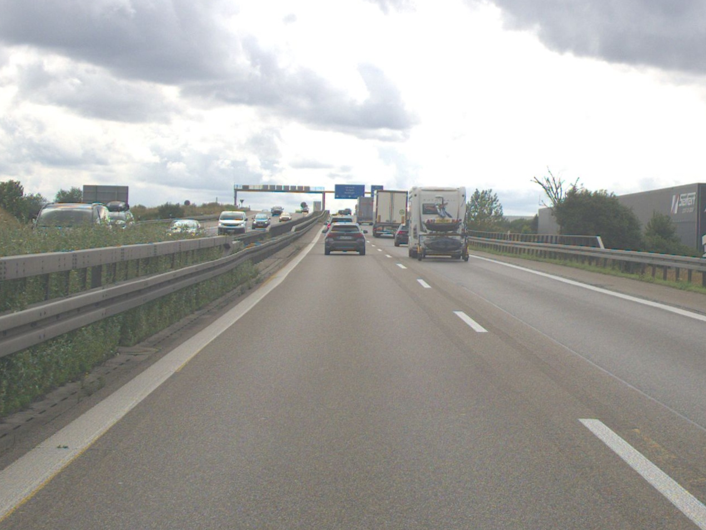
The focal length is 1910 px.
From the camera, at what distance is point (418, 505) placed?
33.8 feet

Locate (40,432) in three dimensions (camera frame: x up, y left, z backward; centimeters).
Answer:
(-122, 229, -1402)

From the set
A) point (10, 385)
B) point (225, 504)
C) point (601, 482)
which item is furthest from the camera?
point (10, 385)

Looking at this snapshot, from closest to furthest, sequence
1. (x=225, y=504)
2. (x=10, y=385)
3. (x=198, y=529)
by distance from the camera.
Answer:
(x=198, y=529)
(x=225, y=504)
(x=10, y=385)

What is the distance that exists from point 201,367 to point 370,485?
897 centimetres

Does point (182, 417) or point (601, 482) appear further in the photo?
point (182, 417)

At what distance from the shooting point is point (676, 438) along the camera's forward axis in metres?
13.6

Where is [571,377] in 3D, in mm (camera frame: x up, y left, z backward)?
(-1107, -2175, -18940)

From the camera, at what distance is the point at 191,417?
14.9 meters

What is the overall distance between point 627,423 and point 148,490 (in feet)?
16.7

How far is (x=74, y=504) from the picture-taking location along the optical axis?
10.3m

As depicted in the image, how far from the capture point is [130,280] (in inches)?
952

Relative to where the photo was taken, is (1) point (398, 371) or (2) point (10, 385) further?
(1) point (398, 371)

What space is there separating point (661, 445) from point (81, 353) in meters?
6.42

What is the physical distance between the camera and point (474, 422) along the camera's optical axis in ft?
48.1

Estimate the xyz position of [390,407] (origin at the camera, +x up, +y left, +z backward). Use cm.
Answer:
(-117, -31, -1575)

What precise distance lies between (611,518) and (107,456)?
12.6ft

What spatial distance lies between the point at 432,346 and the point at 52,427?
996 cm

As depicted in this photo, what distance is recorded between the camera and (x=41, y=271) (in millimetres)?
16623

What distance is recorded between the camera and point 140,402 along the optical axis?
16.1 m

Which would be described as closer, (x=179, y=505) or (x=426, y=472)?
(x=179, y=505)

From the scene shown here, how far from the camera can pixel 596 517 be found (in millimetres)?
9859

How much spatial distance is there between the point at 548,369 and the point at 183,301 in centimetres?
931
